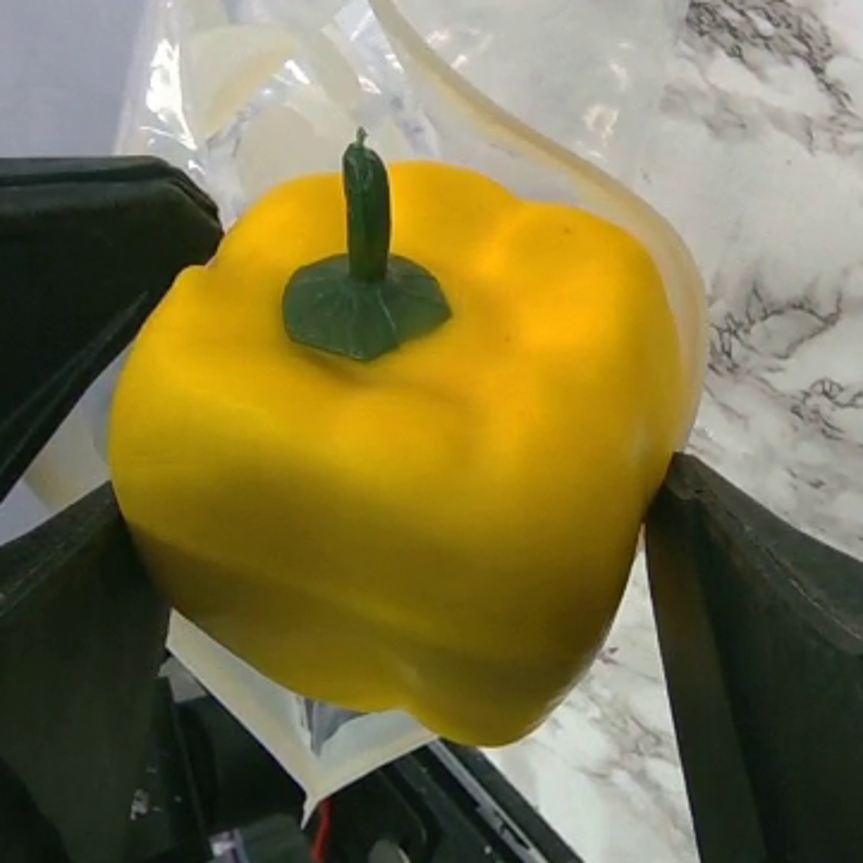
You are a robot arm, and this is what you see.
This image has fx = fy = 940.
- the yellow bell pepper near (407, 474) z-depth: 10 centimeters
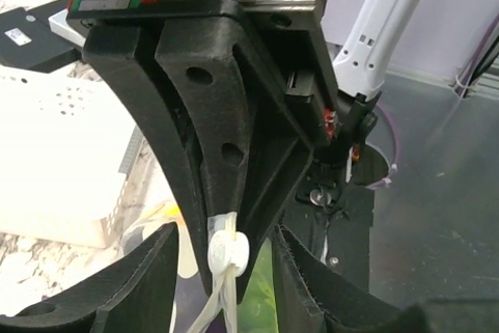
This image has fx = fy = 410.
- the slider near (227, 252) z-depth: 16 centimeters
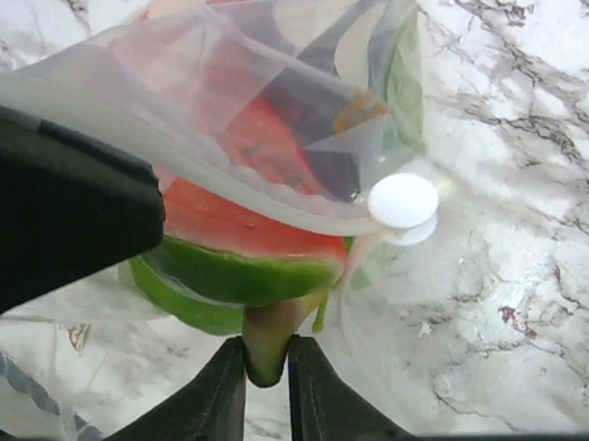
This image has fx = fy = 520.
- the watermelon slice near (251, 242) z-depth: 13 centimeters
